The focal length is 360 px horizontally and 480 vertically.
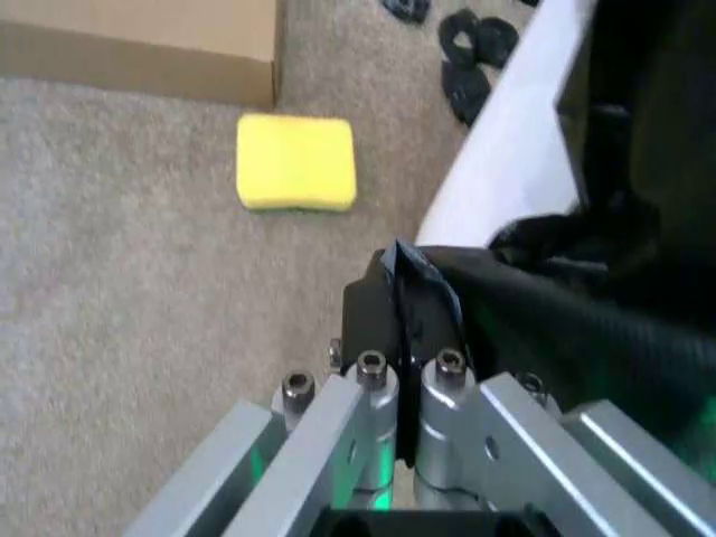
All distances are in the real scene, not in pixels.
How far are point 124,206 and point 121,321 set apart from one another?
80 mm

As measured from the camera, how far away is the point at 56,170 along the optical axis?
12.63 inches

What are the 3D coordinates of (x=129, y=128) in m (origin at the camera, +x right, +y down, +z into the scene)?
(-0.220, -0.104, 0.343)

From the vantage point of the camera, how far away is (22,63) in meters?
0.320

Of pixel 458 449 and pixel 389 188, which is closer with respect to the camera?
pixel 458 449

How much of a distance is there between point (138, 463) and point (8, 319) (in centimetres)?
13.6

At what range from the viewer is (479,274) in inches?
4.79

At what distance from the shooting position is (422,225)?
0.365 meters

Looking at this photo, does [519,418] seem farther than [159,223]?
No

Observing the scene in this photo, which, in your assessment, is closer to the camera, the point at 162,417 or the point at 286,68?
the point at 162,417

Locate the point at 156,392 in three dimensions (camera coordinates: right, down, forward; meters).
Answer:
(-0.168, 0.075, 0.299)

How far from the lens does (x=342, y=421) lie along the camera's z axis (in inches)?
2.86

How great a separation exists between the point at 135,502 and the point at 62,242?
17.8cm

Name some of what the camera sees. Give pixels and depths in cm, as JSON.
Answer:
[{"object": "yellow sponge", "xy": [297, 161], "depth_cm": 34.9}]

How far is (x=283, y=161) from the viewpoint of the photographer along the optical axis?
346 mm

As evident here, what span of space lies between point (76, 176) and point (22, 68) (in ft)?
0.288

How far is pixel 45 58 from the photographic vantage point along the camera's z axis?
0.317 m

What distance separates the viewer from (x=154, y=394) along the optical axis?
298mm
